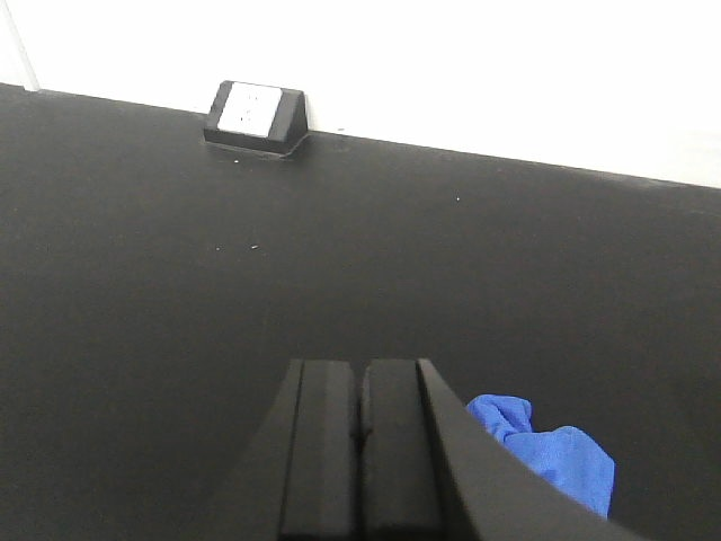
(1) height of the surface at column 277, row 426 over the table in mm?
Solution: approximately 360 mm
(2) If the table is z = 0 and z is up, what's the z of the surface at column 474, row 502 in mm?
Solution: approximately 371 mm
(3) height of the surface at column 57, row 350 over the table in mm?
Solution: approximately 0 mm
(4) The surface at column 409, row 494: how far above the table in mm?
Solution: approximately 363 mm
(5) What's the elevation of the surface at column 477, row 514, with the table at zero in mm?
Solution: approximately 372 mm
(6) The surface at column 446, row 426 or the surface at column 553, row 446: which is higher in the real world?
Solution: the surface at column 446, row 426
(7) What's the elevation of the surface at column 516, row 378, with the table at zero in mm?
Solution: approximately 0 mm
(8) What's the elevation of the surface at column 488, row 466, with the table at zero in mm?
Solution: approximately 366 mm
